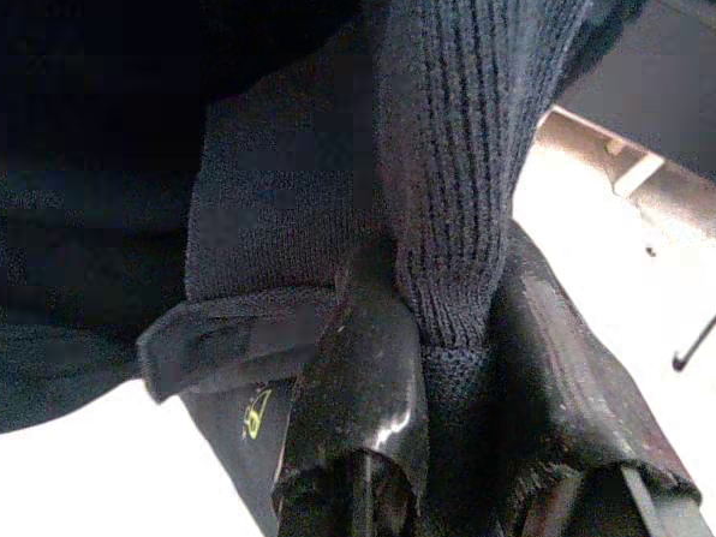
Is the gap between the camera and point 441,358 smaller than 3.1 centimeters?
no

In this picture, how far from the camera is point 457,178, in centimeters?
Looks like 5.9 centimeters.

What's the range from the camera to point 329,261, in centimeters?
The depth is 11.1 centimeters.

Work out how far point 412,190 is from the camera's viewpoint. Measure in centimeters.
Its depth is about 6.1 centimeters.

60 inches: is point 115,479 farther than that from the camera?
no

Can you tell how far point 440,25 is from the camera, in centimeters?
Its depth is about 5.7 centimeters.

